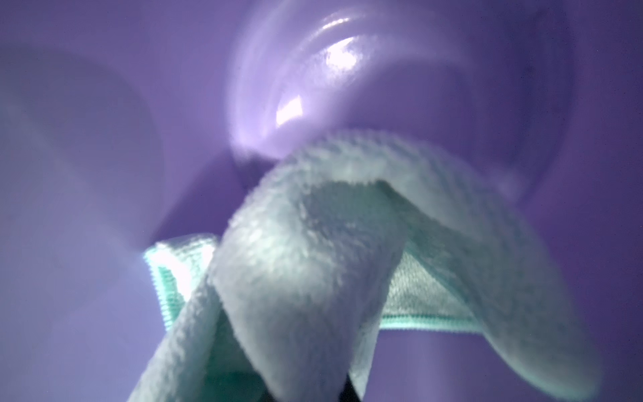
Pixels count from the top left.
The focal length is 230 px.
what depth is the point at (x=414, y=290) at
Use centimeters. Roughly is fine. Digits only.

12

Give me the depth of the point at (x=338, y=380). Use centimeters. Roughly is fine. Digits only.

7

Give the 3D distance separating the point at (x=414, y=290) and the point at (x=338, y=380). Use centimeters. Roughly is fine. Digits only.

7

